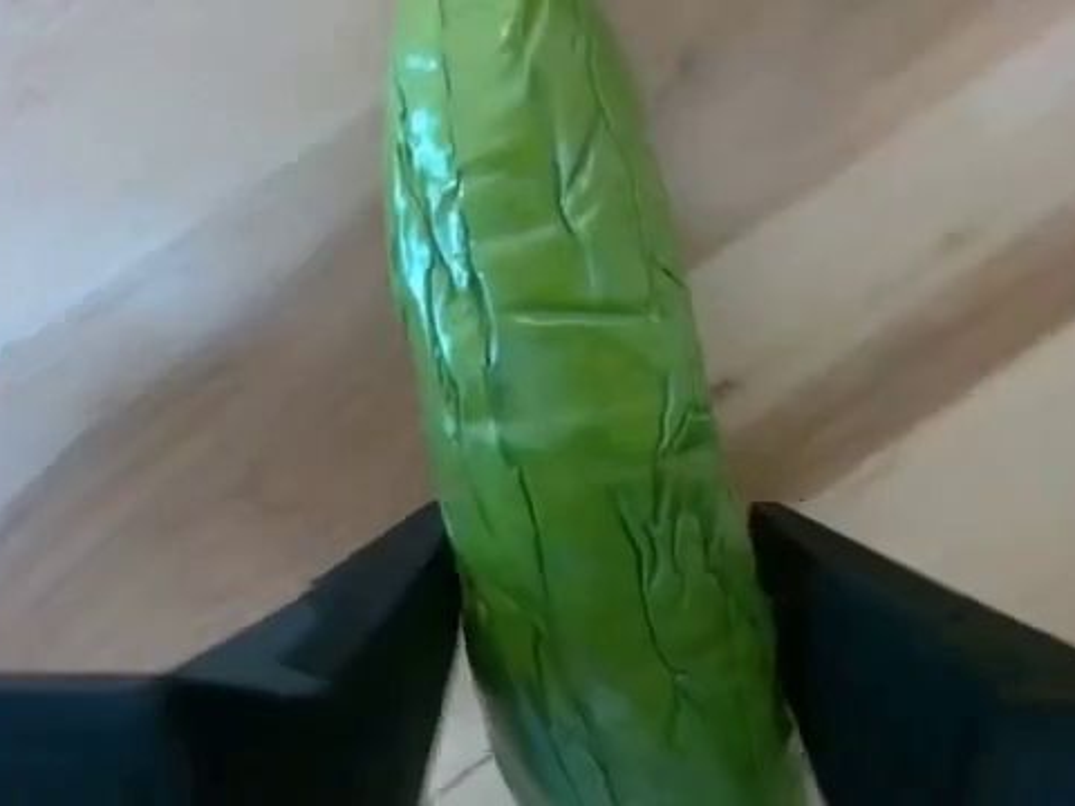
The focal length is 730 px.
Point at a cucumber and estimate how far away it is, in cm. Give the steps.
Pixel: (561, 404)
Edge pixels: (428, 438), (704, 381)
Size in the image = sqrt((704 - 428)^2 + (438 - 381)^2) = 282 px
True size ≈ 3.4 cm
Distance from the camera = focal length * true size / size in the image = 730 * 3.4 / 282 = 8.8 cm
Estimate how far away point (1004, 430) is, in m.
0.124
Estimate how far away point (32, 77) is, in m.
0.091
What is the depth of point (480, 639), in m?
0.091
